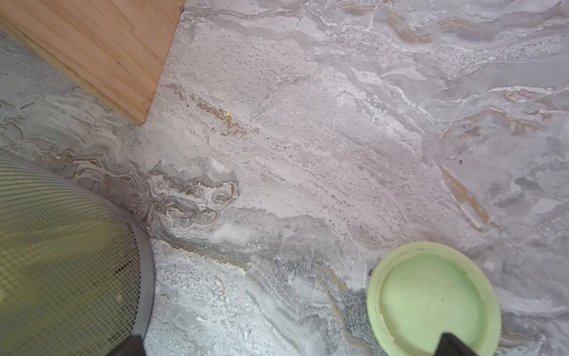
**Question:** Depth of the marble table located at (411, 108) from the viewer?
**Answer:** 0.255m

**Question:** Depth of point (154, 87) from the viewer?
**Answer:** 0.340m

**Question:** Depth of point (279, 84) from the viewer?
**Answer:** 0.300m

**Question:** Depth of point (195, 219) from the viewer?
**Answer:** 0.273m

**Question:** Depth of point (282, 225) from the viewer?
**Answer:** 0.250m

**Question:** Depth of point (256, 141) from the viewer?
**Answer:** 0.285m

